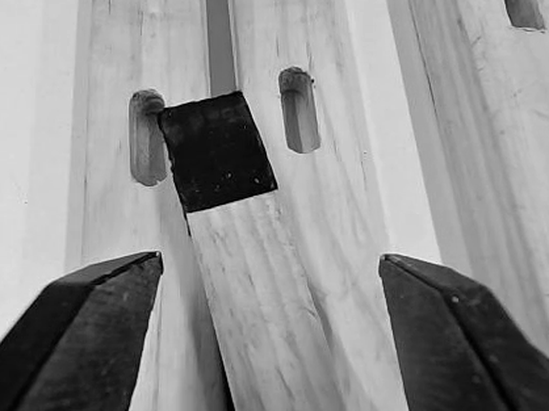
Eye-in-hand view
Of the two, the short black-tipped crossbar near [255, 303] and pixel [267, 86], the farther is pixel [267, 86].
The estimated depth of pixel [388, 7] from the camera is 18 centimeters.
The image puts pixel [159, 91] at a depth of 13 centimeters.
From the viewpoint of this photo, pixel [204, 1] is 14 centimeters away.
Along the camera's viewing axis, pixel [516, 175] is 12 centimeters out.
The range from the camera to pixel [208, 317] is 10 centimeters.
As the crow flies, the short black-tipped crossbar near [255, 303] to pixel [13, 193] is 9 centimeters.
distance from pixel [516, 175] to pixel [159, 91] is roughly 11 centimeters
